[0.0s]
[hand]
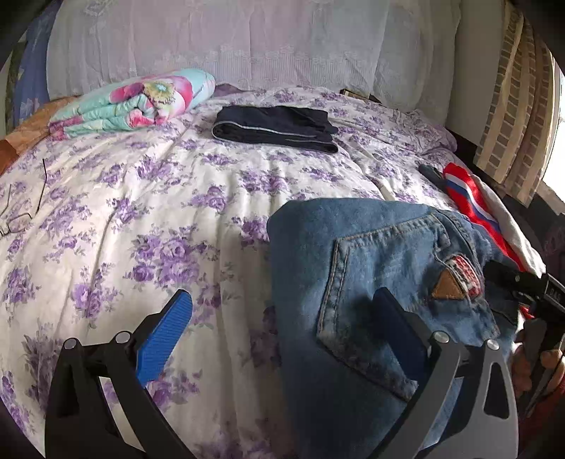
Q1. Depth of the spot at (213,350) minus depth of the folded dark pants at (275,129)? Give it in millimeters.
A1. -285mm

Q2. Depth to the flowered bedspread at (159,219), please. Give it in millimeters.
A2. 188mm

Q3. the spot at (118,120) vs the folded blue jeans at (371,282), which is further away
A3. the spot at (118,120)

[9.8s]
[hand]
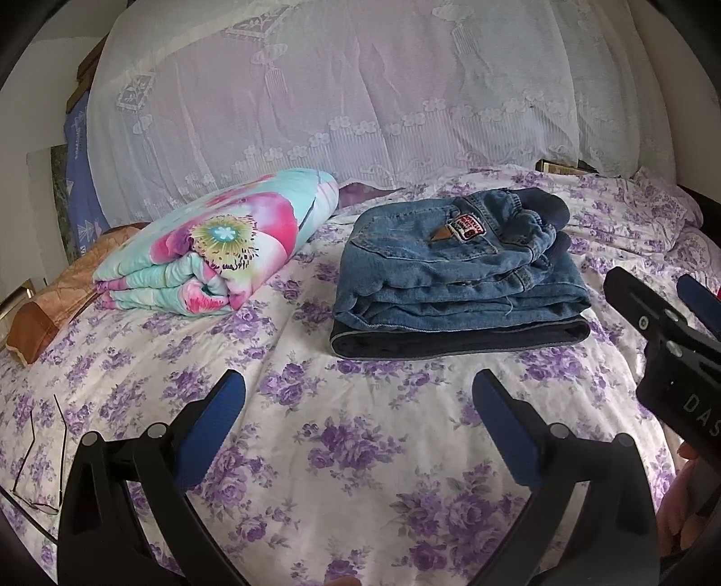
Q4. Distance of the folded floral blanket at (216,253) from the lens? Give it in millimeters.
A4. 283mm

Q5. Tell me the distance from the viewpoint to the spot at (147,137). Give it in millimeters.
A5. 547mm

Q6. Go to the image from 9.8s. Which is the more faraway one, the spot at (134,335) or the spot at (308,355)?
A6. the spot at (134,335)

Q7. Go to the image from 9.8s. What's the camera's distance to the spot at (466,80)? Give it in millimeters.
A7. 420mm

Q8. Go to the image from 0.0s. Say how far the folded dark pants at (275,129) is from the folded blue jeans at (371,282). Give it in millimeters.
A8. 373mm

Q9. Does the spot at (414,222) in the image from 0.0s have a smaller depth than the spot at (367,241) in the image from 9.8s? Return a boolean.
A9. true

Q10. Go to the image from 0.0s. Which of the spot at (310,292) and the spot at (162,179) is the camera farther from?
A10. the spot at (162,179)

